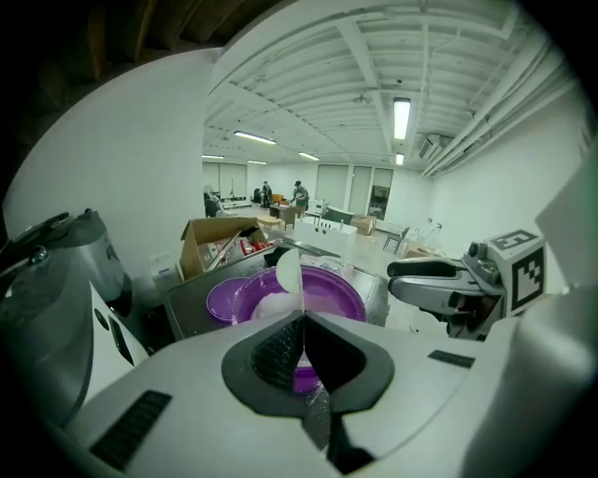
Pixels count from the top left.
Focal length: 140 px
Operator: Say the depth of pixel x=396, y=132. Answer in meters. Leave out the unit.
Robot: 1.64
Operator: Which has the lower depth value, pixel x=383, y=321 or pixel x=263, y=241?
Robot: pixel x=383, y=321
Operator: Next: pixel x=204, y=326 or pixel x=391, y=238, which is closer to the camera?
Robot: pixel x=204, y=326
Operator: Estimate the distance between the camera and pixel x=288, y=153. Answer in meters. Leave out the unit.
Robot: 4.38
Operator: what is distance between pixel x=234, y=194 and pixel x=396, y=132
Answer in meters. Leave out the unit.
Robot: 4.91
Operator: Estimate the real-world distance between pixel x=383, y=321 and pixel x=263, y=241. Answer in meters. Leave out the unit.
Robot: 0.95
Operator: What depth would a depth sensor at the camera report for pixel x=234, y=194 in meters? Leave out the unit.
Robot: 4.65
